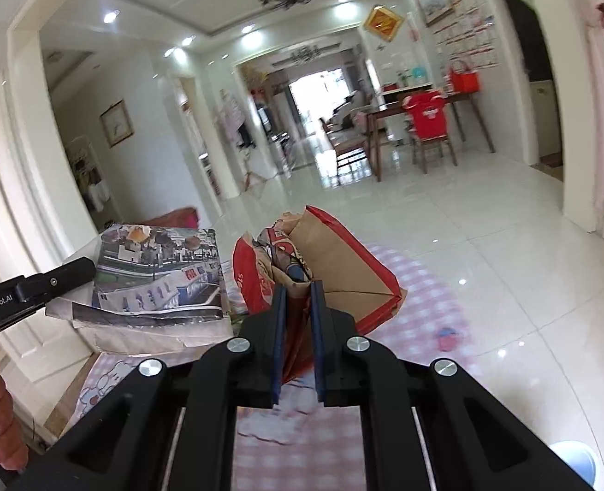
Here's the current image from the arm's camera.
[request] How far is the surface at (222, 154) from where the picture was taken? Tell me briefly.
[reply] 3.95m.
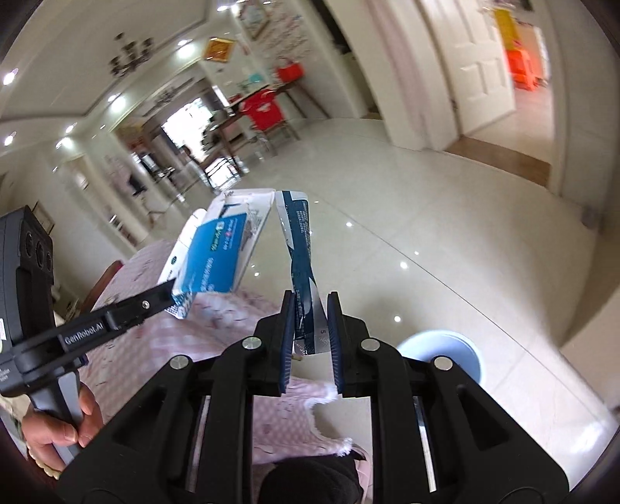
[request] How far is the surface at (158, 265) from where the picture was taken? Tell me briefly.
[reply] 0.35m.
